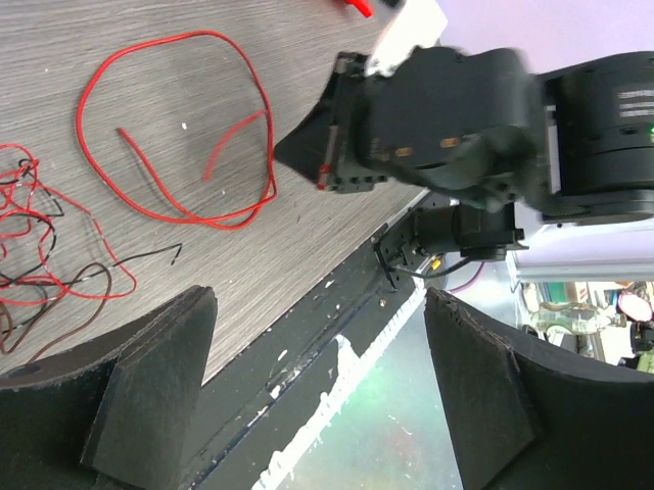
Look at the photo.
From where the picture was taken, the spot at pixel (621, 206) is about 20 centimetres away.
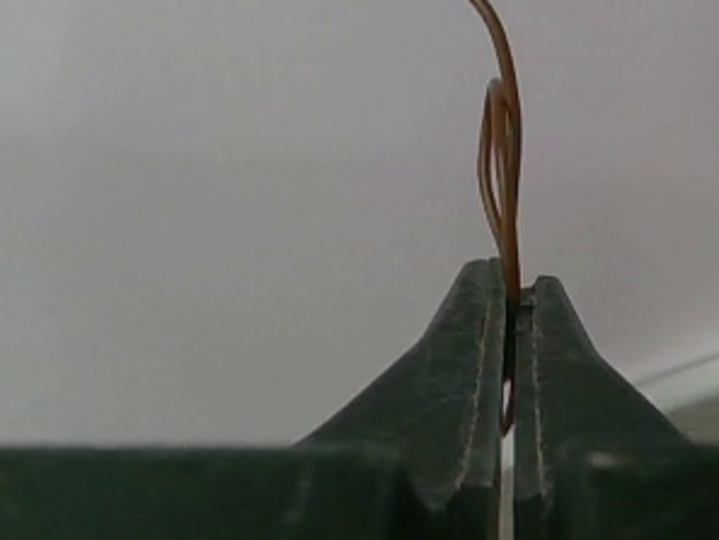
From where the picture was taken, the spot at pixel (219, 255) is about 57 centimetres away.
